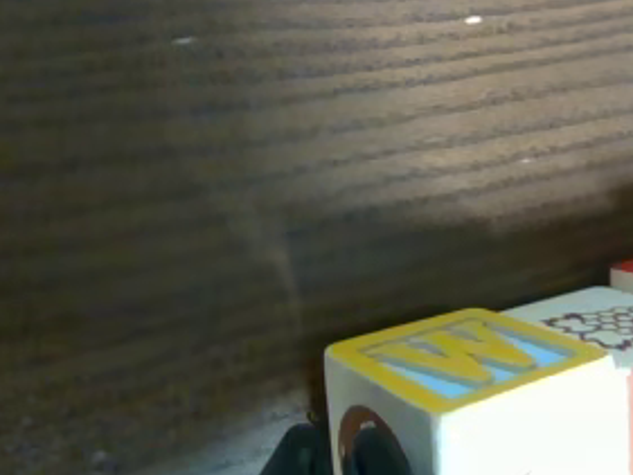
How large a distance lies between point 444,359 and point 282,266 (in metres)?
0.028

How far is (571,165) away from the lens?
0.134m

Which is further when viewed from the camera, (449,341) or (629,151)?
(629,151)

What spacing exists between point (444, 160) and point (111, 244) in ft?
0.183

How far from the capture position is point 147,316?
0.339ft

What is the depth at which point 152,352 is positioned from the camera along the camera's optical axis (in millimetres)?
104

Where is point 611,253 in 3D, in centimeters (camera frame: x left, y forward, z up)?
(-5.7, 14.0, -0.3)

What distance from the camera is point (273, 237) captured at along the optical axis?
110 millimetres

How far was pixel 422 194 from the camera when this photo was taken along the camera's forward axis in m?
0.121

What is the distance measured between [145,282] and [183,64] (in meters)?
0.031

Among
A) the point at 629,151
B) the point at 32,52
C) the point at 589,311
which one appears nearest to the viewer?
the point at 32,52

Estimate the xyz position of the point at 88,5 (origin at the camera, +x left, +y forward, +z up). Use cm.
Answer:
(3.0, 9.7, 3.1)

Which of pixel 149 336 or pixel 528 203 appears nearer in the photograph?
pixel 149 336

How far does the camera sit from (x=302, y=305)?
0.371ft

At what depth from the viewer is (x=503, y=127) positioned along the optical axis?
0.416 ft

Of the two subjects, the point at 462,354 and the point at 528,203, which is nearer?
the point at 462,354

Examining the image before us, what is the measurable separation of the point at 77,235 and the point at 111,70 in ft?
0.074

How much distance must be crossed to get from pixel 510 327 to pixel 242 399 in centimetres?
4.1

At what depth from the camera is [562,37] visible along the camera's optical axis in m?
0.131

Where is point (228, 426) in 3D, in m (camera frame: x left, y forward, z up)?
(0.013, 0.110, -0.028)

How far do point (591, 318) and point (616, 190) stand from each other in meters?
0.034

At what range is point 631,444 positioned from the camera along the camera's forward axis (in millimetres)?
99

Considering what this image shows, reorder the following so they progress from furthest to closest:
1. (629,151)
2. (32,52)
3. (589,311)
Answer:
(629,151)
(589,311)
(32,52)
